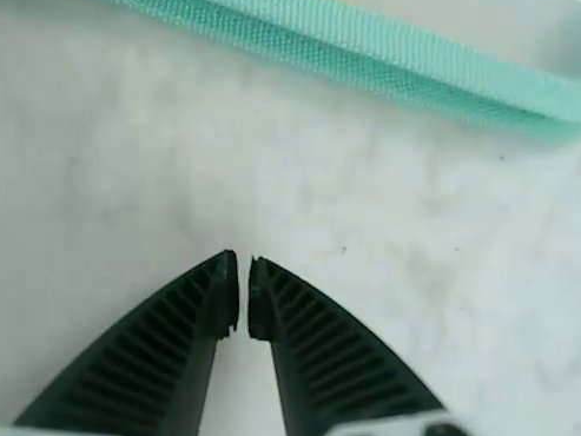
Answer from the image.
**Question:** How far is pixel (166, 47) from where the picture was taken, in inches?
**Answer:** 6.7 inches.

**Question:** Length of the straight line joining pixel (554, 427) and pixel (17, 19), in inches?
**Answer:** 8.6 inches.

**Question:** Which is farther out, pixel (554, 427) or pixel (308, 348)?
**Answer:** Pixel (554, 427).

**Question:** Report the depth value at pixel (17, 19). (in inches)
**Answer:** 6.5 inches.

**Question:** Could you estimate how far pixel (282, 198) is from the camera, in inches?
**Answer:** 6.8 inches.

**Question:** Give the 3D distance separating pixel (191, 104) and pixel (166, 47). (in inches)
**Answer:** 0.8 inches.

